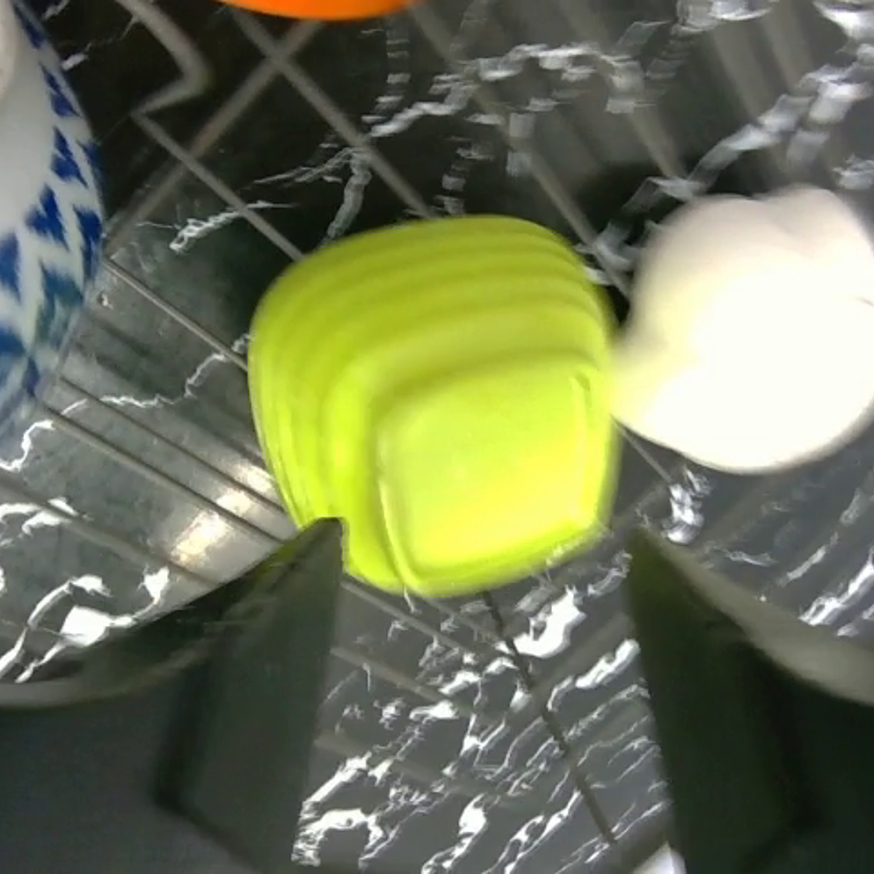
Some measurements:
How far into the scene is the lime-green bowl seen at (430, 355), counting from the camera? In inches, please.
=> 6.2 in
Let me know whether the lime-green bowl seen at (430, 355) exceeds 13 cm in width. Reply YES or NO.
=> NO
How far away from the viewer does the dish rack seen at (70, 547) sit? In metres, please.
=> 0.220 m
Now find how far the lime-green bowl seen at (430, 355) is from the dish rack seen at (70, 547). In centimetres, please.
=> 14.2 cm
